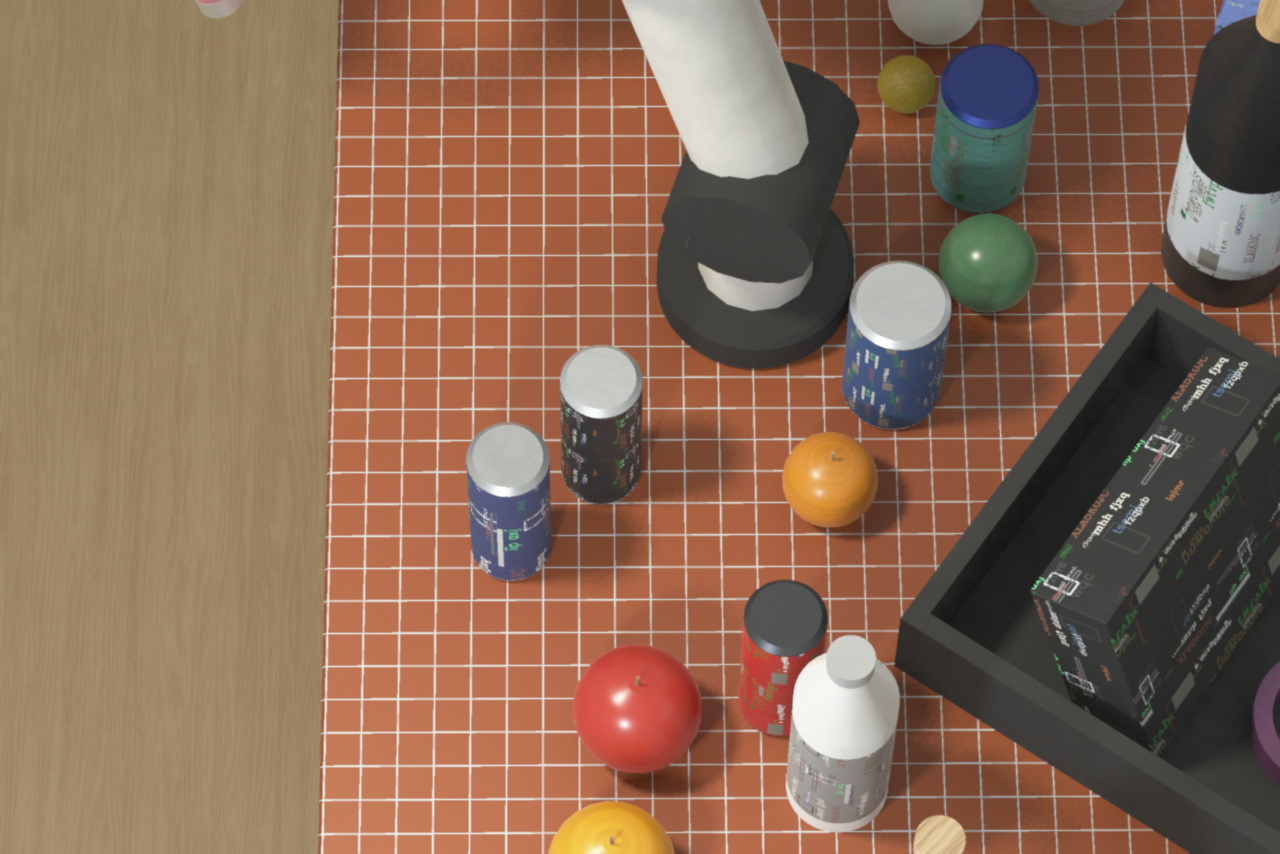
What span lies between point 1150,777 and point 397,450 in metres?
0.556

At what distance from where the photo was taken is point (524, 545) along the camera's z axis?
3.091 metres

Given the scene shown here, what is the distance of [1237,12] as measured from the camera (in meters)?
3.298

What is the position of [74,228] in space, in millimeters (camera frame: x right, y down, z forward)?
(-510, -179, 4296)

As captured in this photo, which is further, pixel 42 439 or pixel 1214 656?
pixel 42 439

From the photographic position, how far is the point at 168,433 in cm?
420.3

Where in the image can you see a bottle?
(842, 737)

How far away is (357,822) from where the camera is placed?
3.061 meters

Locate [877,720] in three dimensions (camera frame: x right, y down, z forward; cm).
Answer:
(14.6, 18.1, 293.1)

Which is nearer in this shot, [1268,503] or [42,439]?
[1268,503]

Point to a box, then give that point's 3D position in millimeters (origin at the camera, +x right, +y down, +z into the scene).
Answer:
(1172, 555), at (333, 80, 2982)

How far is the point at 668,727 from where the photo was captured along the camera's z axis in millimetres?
3022

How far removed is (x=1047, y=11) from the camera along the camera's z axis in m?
3.334

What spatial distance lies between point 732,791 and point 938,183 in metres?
0.466

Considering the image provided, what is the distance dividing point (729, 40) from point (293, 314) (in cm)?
138.3

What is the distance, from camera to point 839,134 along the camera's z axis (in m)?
3.087

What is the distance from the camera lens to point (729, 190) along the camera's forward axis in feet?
9.970

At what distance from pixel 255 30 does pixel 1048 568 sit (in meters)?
1.603
